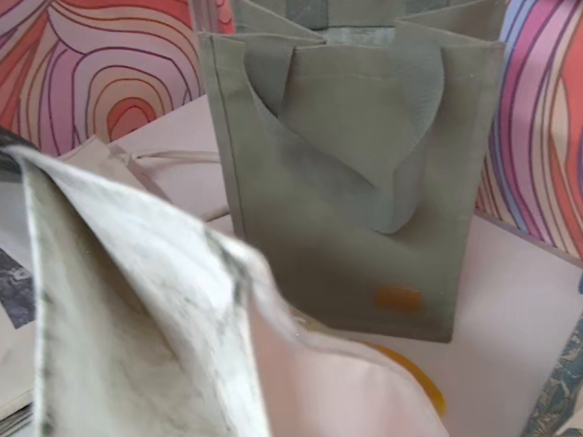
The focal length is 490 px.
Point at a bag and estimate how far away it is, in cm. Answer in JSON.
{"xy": [353, 83], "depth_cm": 40.7}
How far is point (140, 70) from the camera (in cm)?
85.5
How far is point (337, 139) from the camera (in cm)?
44.0
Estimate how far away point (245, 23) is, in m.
0.442
